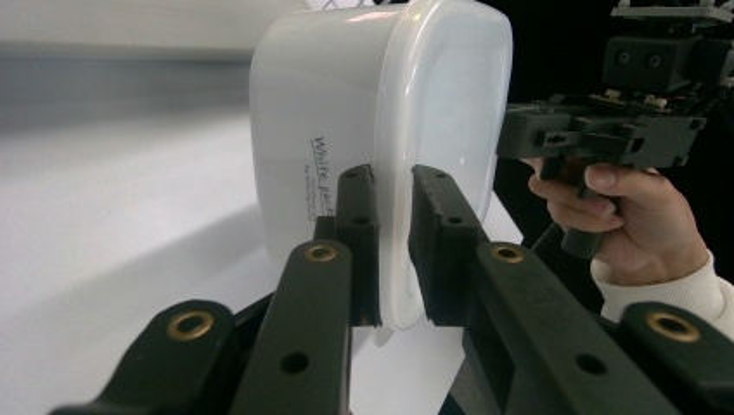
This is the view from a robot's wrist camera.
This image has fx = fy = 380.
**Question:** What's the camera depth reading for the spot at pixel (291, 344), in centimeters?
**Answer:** 5.4

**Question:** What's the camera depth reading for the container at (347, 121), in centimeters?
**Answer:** 13.9

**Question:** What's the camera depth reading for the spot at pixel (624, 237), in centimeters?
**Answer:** 27.9

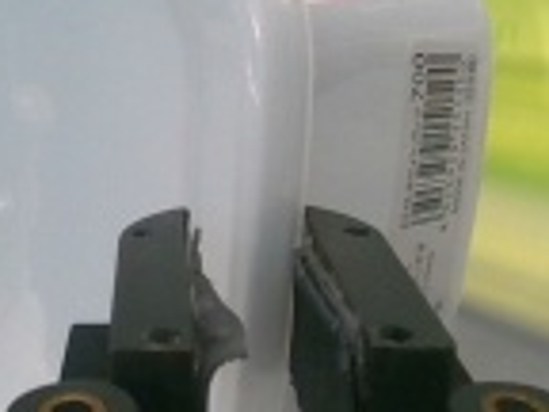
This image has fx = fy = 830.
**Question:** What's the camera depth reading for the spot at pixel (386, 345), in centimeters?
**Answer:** 7.2

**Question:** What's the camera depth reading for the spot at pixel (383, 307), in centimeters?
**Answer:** 7.8

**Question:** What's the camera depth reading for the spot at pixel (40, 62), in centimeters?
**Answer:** 14.0

